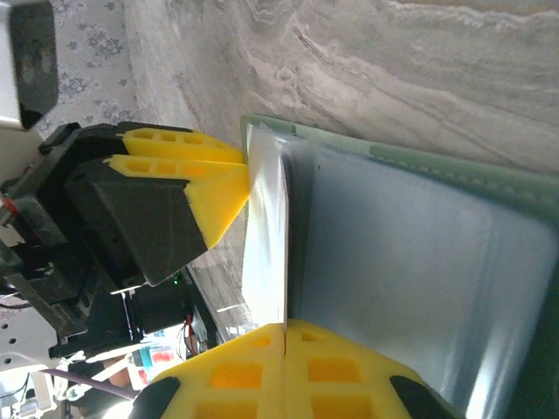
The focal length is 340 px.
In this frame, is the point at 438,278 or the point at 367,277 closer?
the point at 438,278

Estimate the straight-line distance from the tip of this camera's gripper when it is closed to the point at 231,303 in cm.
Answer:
19.4

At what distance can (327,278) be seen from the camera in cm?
11.9

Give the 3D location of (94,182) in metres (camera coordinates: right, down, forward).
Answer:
(-0.072, -0.011, 0.131)

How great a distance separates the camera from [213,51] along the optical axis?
0.20 meters

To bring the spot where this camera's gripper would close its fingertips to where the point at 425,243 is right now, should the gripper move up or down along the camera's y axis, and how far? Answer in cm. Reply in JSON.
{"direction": "up", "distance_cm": 2.7}

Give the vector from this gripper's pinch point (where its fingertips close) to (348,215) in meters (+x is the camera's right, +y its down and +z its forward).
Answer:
(0.020, -0.034, 0.015)

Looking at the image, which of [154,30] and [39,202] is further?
[154,30]

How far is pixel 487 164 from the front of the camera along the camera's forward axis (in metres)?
0.07

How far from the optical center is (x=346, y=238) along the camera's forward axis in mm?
110

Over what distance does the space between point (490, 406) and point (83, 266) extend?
0.15 m

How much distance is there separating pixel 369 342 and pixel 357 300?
1.3cm

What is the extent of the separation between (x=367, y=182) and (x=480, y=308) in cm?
4.3

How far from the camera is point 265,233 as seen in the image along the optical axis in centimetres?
15.5

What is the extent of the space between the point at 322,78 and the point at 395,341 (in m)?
0.09

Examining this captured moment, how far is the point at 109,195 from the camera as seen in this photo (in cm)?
13.4

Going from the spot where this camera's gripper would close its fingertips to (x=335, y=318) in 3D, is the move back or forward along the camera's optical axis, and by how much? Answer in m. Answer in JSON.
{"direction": "forward", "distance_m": 0.024}

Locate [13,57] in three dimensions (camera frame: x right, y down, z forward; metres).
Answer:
(-0.091, -0.052, 0.115)

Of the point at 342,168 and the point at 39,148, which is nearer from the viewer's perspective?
the point at 342,168

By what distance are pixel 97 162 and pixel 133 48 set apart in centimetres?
42.3

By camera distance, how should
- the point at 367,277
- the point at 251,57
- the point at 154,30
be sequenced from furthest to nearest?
the point at 154,30, the point at 251,57, the point at 367,277

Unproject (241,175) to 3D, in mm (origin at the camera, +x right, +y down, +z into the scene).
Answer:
(-19, -16, 163)

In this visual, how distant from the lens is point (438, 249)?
8.1cm

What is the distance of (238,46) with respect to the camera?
166 millimetres

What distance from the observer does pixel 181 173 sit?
14.8 cm

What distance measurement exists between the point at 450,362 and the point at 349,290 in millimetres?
35

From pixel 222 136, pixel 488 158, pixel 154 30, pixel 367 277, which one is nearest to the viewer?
pixel 488 158
